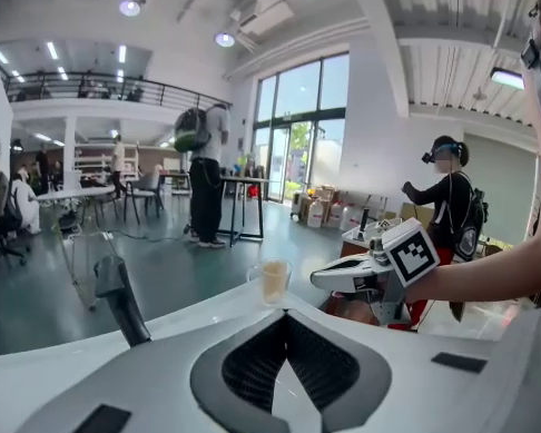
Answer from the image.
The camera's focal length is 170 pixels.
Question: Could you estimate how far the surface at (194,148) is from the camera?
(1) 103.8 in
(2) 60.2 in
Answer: (2)

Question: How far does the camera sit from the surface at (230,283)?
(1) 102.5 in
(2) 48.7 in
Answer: (2)

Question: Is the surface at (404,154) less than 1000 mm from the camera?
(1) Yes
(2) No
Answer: (2)

